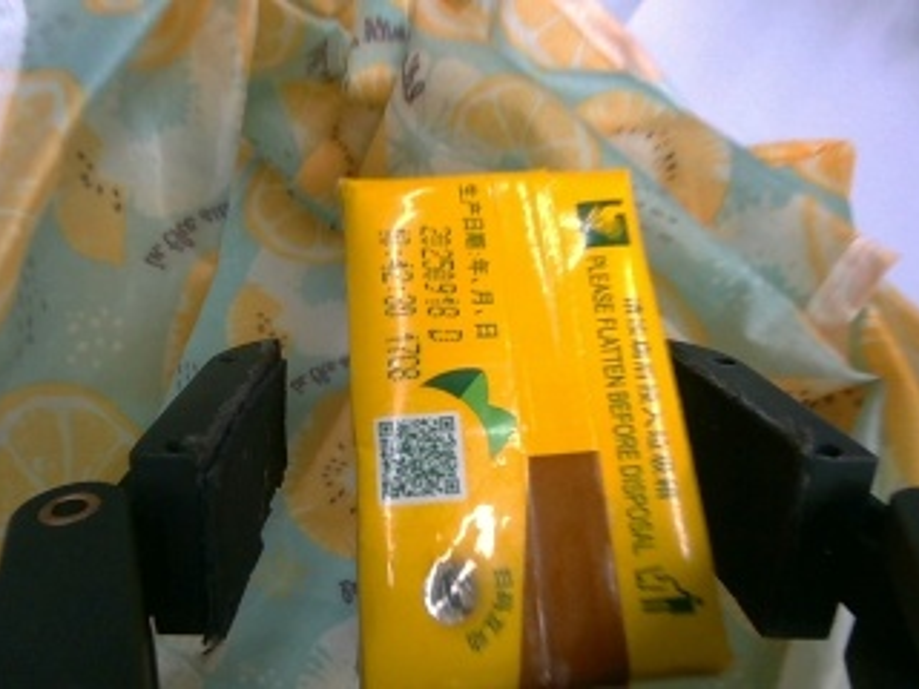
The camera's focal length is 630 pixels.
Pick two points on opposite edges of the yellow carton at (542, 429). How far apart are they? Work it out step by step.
True span: about 3.6 cm
Endpoints: (357, 437), (681, 424)
Span in the image = sqrt((681 - 357)^2 + (437 - 424)^2) = 324 px
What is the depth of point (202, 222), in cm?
13.0
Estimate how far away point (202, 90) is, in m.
0.120
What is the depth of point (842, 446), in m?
0.069
